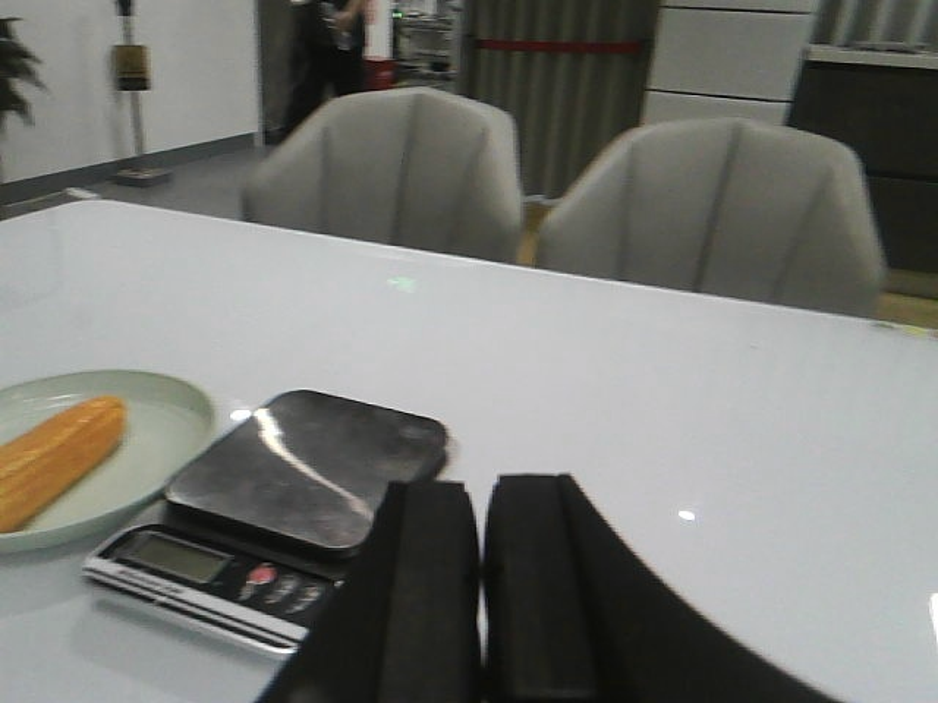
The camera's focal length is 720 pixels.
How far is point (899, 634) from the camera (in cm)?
39.4
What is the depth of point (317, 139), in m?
1.245
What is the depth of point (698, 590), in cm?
41.7
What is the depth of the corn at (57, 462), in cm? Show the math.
Real size ≈ 4.2 cm
Edge pixels: (31, 429), (73, 482)
Size in the image = √((73 − 31)² + (482 − 429)²) = 68 px
Distance from the camera = focal length × real size ÷ size in the image = 720 × 4.2 ÷ 68 = 44.5 cm
